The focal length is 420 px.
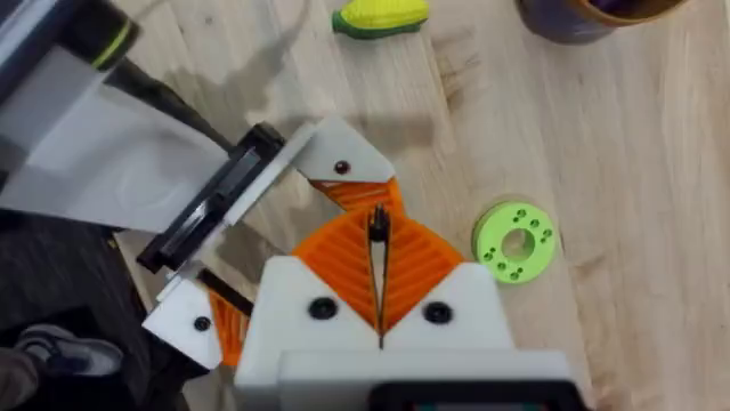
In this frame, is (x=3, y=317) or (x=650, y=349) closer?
(x=650, y=349)

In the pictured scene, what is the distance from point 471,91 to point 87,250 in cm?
131.2

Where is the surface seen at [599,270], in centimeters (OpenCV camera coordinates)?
(26.3, 8.2, 48.0)

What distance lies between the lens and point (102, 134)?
6.13 inches

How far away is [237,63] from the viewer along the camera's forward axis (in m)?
0.397

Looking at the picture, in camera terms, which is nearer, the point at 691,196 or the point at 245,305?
the point at 245,305

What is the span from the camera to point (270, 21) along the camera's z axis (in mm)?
394

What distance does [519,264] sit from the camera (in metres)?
0.443

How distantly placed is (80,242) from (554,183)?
4.458ft

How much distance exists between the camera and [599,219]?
18.44 inches

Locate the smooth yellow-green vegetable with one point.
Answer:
(380, 17)

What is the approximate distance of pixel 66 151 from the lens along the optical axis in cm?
15.0

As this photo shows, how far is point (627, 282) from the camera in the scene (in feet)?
1.598

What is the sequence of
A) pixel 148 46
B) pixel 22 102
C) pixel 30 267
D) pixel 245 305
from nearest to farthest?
pixel 22 102 → pixel 245 305 → pixel 148 46 → pixel 30 267

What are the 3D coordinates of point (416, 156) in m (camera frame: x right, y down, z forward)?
(0.048, -0.043, 0.432)

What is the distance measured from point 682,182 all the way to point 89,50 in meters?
0.560

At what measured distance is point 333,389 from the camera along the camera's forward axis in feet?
0.339

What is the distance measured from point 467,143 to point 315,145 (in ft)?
0.789

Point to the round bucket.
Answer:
[593, 14]
